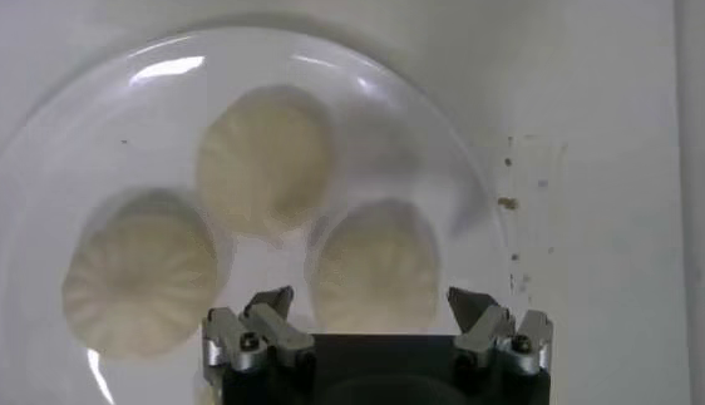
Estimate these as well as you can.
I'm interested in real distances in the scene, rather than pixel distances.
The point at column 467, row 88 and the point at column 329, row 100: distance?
10.3 centimetres
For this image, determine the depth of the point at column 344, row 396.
12.7 centimetres
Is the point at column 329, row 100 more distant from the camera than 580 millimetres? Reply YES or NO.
NO
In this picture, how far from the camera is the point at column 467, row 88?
28.7 centimetres
